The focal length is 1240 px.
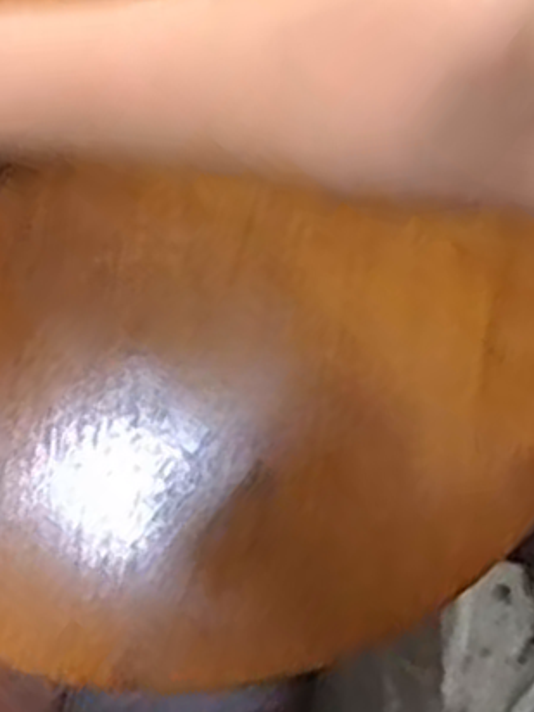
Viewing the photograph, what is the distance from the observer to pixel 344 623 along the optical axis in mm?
519

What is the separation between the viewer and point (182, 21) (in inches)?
16.16

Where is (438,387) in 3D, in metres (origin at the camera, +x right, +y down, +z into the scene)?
(0.071, 0.013, 0.530)

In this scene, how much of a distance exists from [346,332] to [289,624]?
0.122m

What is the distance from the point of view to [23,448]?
0.513 meters

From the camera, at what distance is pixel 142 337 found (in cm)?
52.5

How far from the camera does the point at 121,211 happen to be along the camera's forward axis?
52.1cm

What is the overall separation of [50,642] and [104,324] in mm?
131

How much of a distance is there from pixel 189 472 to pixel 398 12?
224 millimetres

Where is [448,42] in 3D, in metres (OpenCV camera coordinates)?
(0.054, -0.093, 0.369)

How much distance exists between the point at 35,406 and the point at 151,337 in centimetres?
5.7

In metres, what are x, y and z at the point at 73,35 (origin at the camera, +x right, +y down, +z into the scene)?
(-0.069, -0.114, 0.429)

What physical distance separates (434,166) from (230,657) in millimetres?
220

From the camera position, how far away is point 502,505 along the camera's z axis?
0.529 metres

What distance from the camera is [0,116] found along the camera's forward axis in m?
0.443

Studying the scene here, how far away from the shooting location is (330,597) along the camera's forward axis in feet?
1.708

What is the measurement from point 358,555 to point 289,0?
0.238 meters

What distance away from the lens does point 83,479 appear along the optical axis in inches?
20.23
